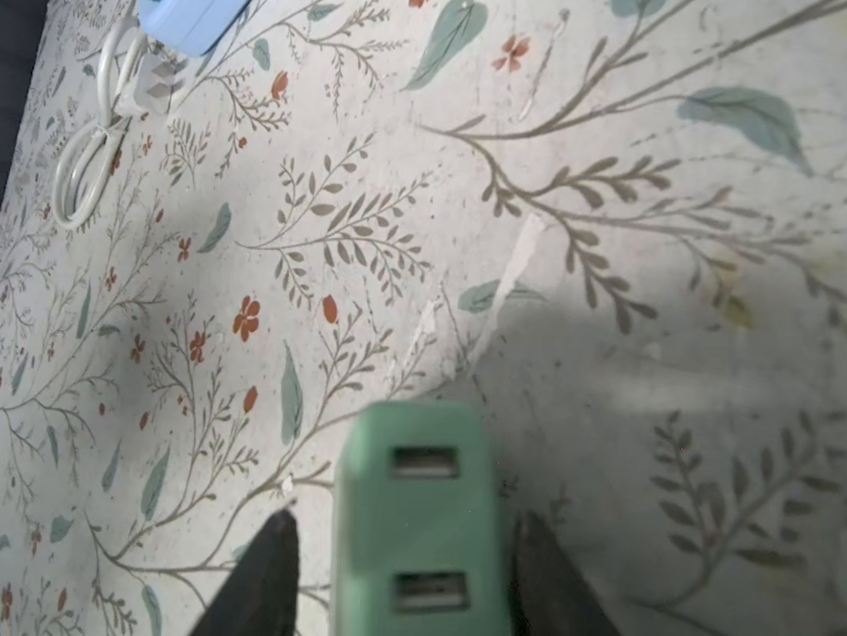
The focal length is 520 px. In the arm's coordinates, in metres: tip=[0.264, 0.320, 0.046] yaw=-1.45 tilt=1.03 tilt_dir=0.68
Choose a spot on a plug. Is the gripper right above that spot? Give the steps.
Plug: pixel (418, 543)
Where the gripper would land: (400, 537)
Error right in the image: about 0.011 m
Error up in the image: about 0.002 m
Image right, in the arm's axes = (cos(yaw), sin(yaw)) = (cos(-1.45), sin(-1.45)) = (0.121, -0.993)
Image up, in the arm's axes = (-sin(yaw), cos(yaw)) = (0.993, 0.121)
Move = error right * image right + error up * image up = 0.011 * (0.121, -0.993) + 0.002 * (0.993, 0.121) = (0.003, -0.011) m
New position = tip + move = (0.264, 0.320) + (0.003, -0.011) = (0.267, 0.309) m
Distance to move = sqrt(0.003^2 + (-0.011)^2) = 0.011 m
Lined up (within 0.02 m)? 0.011 < 0.02, so yes
